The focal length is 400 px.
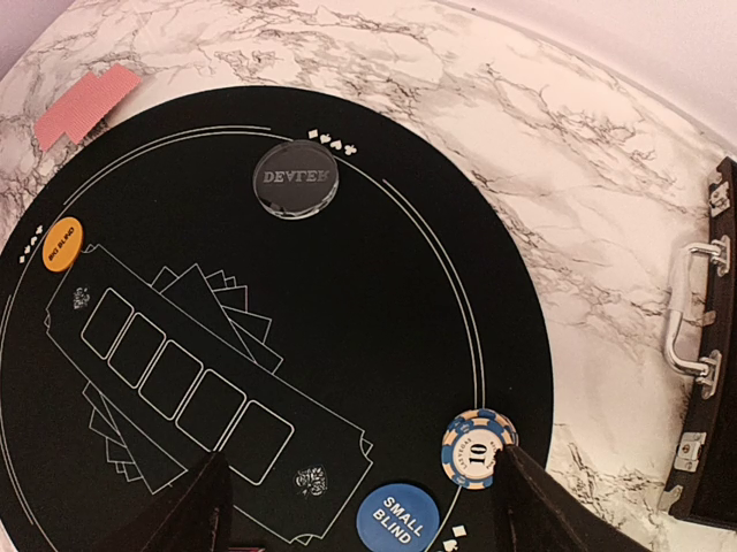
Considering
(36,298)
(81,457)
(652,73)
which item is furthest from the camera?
(652,73)

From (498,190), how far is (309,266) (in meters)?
0.142

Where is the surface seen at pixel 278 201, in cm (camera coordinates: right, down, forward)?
(-5.5, -4.8, 26.3)

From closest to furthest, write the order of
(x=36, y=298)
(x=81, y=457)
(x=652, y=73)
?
(x=81, y=457), (x=36, y=298), (x=652, y=73)

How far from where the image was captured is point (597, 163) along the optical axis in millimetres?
271

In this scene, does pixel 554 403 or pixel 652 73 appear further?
pixel 652 73

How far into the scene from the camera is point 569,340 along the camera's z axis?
232 mm

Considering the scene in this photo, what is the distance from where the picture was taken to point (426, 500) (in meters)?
0.203

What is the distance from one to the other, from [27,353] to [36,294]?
0.051m

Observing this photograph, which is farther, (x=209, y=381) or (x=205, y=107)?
(x=205, y=107)

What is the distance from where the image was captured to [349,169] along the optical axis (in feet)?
0.903

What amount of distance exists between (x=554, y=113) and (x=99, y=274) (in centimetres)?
38.9

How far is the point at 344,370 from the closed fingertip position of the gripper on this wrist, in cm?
14.0

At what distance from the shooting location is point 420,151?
27.8 centimetres

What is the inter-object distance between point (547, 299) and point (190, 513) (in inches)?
9.36

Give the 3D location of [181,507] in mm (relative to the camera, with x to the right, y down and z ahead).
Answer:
(-36, 47, 65)

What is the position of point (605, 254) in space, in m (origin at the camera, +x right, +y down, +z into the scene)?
(0.176, -0.013, 0.248)

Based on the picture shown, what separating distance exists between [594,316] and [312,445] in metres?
0.201

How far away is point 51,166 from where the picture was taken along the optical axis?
30.7 centimetres

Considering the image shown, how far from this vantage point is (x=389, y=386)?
0.750 ft

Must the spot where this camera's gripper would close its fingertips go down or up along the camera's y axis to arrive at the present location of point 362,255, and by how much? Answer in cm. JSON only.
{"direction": "up", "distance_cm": 6.3}

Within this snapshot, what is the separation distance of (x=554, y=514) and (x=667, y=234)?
292mm

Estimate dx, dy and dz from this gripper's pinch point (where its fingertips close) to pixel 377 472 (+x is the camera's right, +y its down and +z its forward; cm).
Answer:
(0.9, 6.5, 12.0)

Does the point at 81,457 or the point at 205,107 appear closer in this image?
the point at 81,457

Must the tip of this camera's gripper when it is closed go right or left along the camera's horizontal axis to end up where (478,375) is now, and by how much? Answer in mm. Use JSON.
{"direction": "right", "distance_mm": 71}

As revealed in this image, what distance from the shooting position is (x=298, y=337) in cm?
24.1

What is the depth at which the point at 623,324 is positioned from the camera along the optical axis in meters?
0.232
